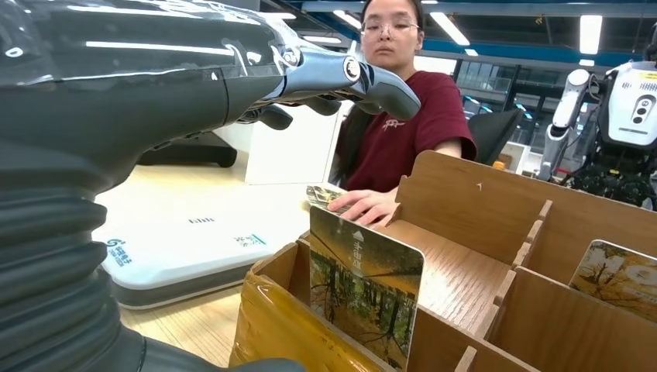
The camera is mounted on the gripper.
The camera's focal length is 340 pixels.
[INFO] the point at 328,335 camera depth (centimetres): 13.6
